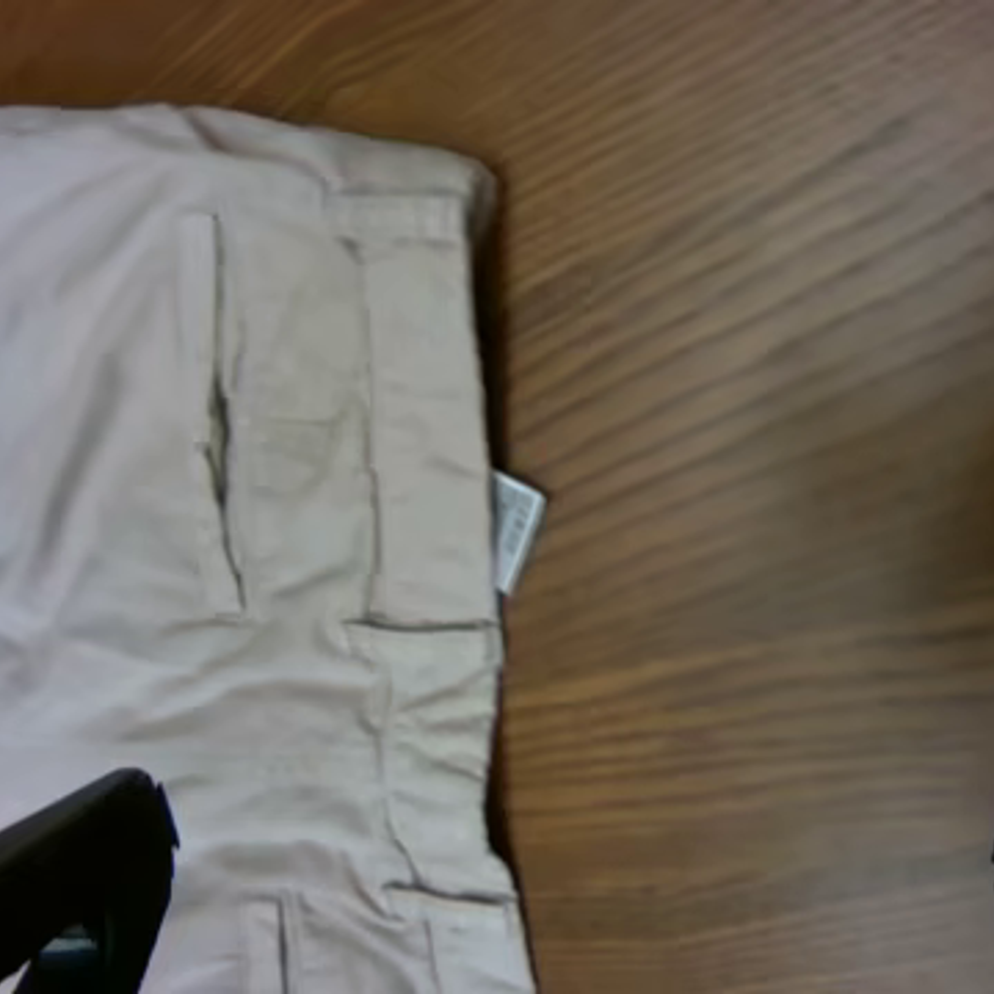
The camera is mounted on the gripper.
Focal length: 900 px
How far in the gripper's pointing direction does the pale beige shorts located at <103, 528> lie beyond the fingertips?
0.234 m or so.

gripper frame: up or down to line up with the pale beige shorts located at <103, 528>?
It's down in the gripper's frame.

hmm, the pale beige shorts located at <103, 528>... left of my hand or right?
Going by the photo, left.

